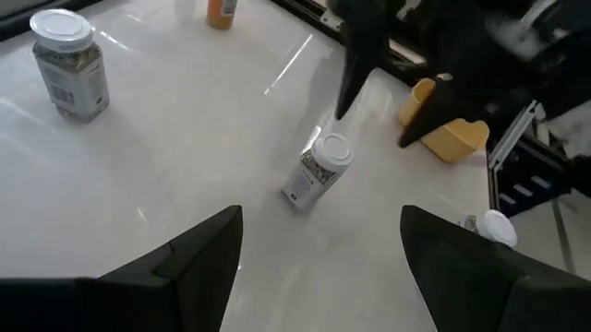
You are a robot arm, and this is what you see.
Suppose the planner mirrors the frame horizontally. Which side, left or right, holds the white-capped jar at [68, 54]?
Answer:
Right
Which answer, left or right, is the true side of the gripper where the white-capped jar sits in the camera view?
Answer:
Left
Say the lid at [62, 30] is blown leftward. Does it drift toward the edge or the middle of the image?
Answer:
The edge
